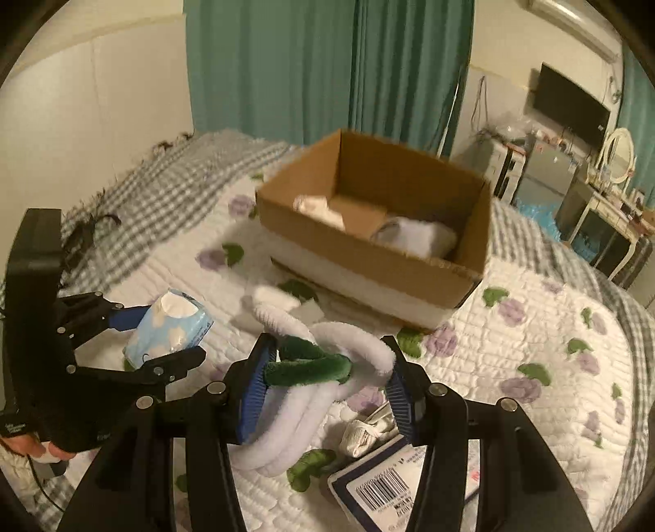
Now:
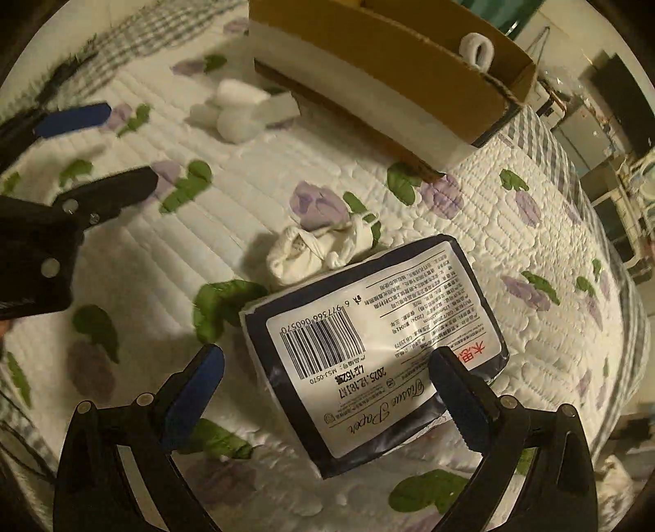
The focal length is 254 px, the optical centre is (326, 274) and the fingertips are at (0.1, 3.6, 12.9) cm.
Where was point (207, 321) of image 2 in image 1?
[297, 478]
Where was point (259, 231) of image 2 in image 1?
[330, 421]
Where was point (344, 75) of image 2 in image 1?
[350, 279]
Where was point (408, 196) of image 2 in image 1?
[416, 352]
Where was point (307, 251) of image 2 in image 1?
[369, 436]
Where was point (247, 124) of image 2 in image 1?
[290, 332]
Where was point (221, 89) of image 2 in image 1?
[257, 297]
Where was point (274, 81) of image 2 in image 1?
[289, 273]
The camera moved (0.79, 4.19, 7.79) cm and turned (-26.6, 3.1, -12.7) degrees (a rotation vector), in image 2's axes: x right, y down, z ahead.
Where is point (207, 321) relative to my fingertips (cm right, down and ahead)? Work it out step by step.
Same point in image 1: (297, 478)
Lens distortion: too large to triangulate
Depth by eye ≈ 12.7 cm
Right of the camera ≈ -6.6 cm
Down from the camera ≈ 2.6 cm
From the fingertips = (right, down, depth) - fingertips = (-6.6, 2.6, 12.7) - (0.1, 3.6, 12.9) = (-6.7, -1.0, -0.2) cm
Between the fingers? no
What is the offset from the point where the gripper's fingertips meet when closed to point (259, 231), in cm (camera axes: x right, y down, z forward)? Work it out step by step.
Same point in image 1: (330, 421)
Lens distortion: too large to triangulate
Depth by eye ≈ 14.0 cm
Right of the camera ≈ -3.9 cm
Down from the camera ≈ -2.4 cm
From the fingertips = (right, down, depth) - fingertips = (-3.9, -2.4, 14.0) - (0.1, 3.6, 12.9) = (-4.0, -6.0, 1.1) cm
Between the fingers? no
